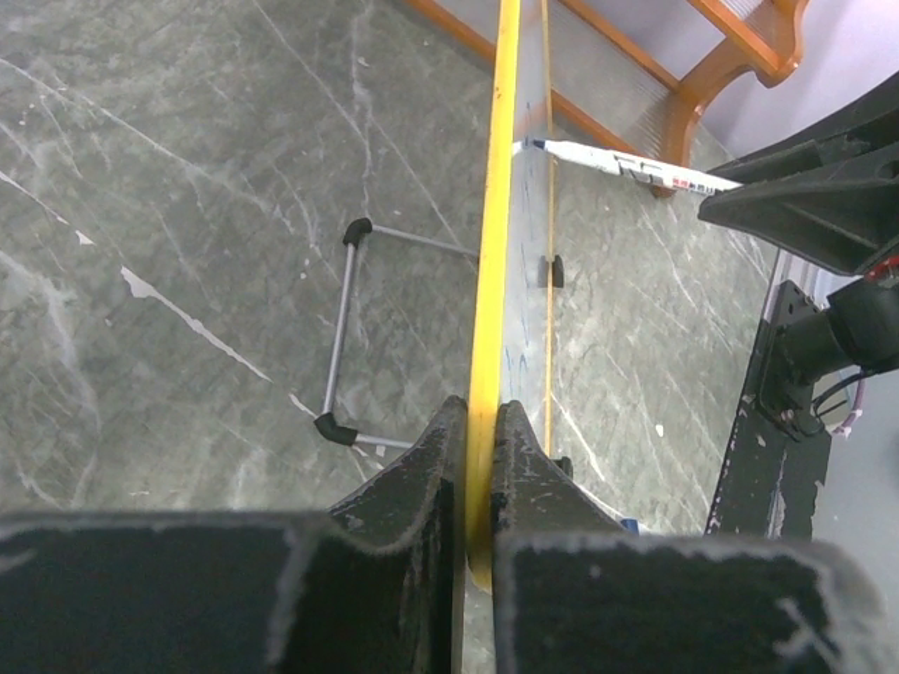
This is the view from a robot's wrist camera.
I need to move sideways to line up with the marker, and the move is 8 centimetres right.
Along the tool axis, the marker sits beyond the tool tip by 16 centimetres.
